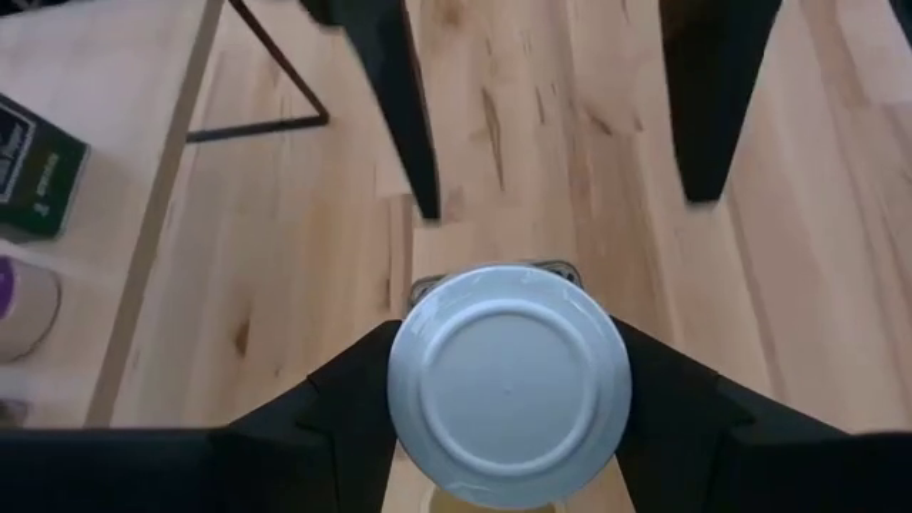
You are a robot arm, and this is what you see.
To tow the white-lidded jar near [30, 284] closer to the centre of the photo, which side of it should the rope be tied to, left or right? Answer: right
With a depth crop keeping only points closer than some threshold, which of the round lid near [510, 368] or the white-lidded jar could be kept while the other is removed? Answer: the round lid
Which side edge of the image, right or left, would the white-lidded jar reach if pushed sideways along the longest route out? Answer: right
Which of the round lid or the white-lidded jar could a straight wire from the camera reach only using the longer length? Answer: the white-lidded jar
